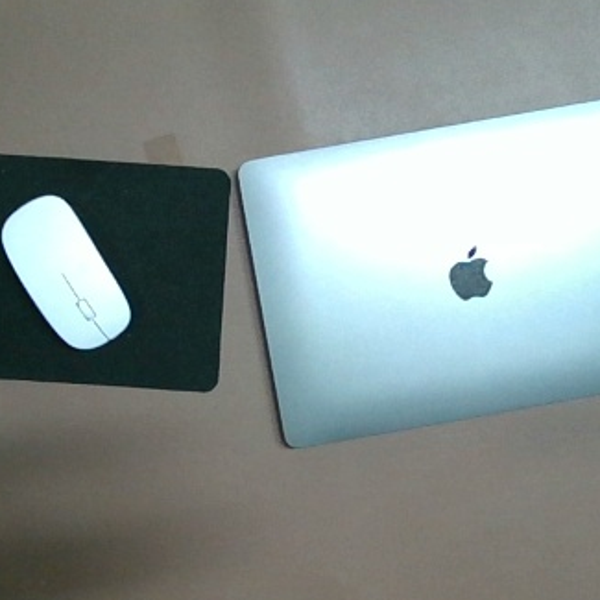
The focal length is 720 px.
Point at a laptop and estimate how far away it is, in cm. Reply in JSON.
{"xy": [464, 270], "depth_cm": 51.7}
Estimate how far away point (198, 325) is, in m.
0.53
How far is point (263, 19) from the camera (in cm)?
50.0
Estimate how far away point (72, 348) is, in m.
0.53
